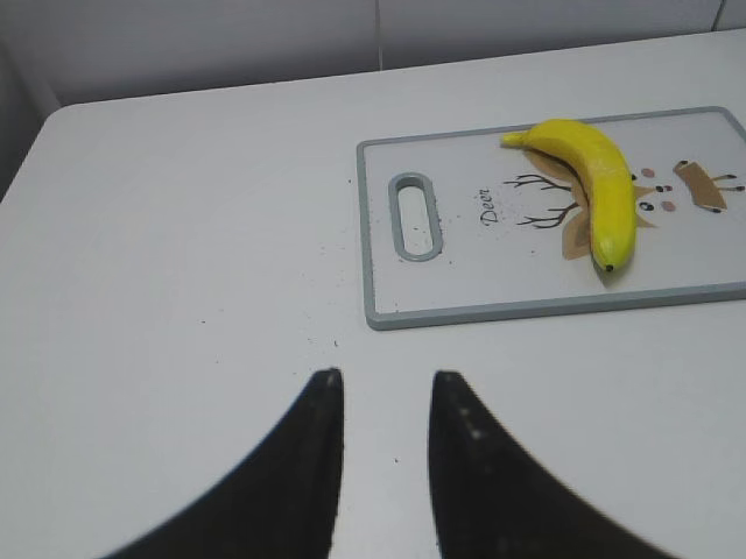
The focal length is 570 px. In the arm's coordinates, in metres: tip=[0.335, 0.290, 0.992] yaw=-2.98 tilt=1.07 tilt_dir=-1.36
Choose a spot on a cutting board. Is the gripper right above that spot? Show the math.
Cutting board: pixel (385, 281)
Where the gripper would land: below the image
Error right in the image ~ -0.017 m
Error up in the image ~ 0.227 m
Image right, in the arm's axes = (cos(yaw), sin(yaw)) = (cos(-2.98), sin(-2.98)) = (-0.987, -0.161)
Image up, in the arm's axes = (-sin(yaw), cos(yaw)) = (0.161, -0.987)
Move = error right * image right + error up * image up = -0.017 * (-0.987, -0.161) + 0.227 * (0.161, -0.987) = (0.053, -0.221) m
Goal = tip + move = (0.335, 0.290) + (0.053, -0.221) = (0.388, 0.069) m
Distance to move = sqrt(0.053**2 + (-0.221)**2) = 0.227 m
Lined up (within 0.02 m)? 0.227 >= 0.02, so no
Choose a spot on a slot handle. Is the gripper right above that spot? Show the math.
Slot handle: pixel (415, 216)
Where the gripper would land: below the image
Error right in the image ~ 0.010 m
Error up in the image ~ 0.301 m
Image right, in the arm's axes = (cos(yaw), sin(yaw)) = (cos(-2.98), sin(-2.98)) = (-0.987, -0.161)
Image up, in the arm's axes = (-sin(yaw), cos(yaw)) = (0.161, -0.987)
Move = error right * image right + error up * image up = 0.010 * (-0.987, -0.161) + 0.301 * (0.161, -0.987) = (0.039, -0.299) m
Goal = tip + move = (0.335, 0.290) + (0.039, -0.299) = (0.374, -0.009) m
Distance to move = sqrt(0.039**2 + (-0.299)**2) = 0.302 m
Lined up (within 0.02 m)? 0.302 >= 0.02, so no
